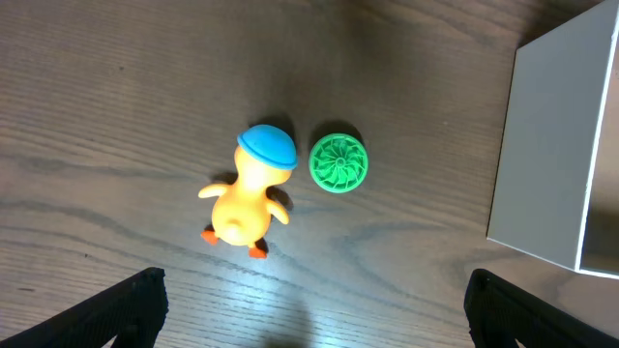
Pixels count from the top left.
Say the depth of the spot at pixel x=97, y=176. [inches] about 11.4 in
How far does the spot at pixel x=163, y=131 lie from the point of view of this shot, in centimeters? about 29.2 cm
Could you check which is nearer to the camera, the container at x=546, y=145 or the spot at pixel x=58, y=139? the container at x=546, y=145
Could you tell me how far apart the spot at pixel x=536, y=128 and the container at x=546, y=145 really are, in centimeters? about 2.1 cm
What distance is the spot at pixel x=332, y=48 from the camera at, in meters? about 0.295 m
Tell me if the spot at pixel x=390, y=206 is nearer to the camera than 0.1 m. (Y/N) N
